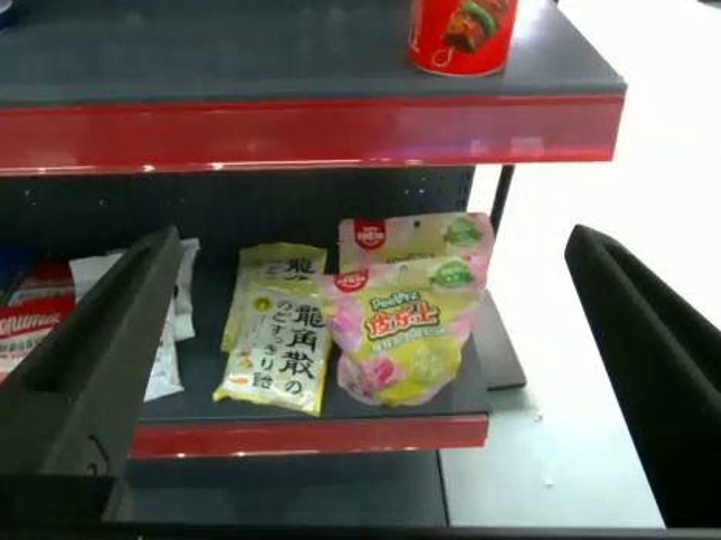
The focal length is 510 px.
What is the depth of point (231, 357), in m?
0.644
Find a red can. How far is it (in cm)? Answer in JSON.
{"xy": [462, 20], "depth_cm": 29.1}
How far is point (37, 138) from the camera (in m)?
0.307
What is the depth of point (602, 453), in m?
1.082
